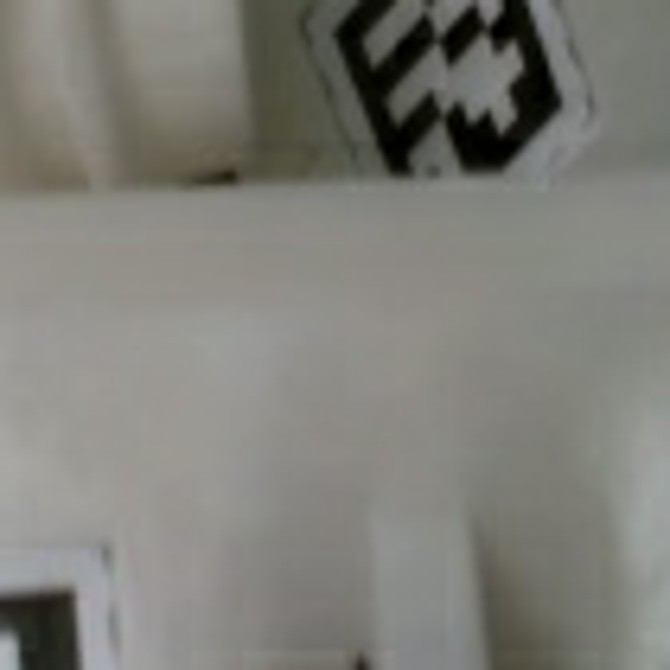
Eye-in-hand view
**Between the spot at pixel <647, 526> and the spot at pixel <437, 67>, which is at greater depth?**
the spot at pixel <437, 67>

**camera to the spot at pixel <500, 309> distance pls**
approx. 7.1 centimetres

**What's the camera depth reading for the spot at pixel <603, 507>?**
approx. 7.5 centimetres

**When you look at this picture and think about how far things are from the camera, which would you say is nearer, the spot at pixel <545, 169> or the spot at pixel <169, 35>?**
the spot at pixel <169, 35>

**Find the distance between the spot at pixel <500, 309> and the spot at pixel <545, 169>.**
approx. 5.4 centimetres

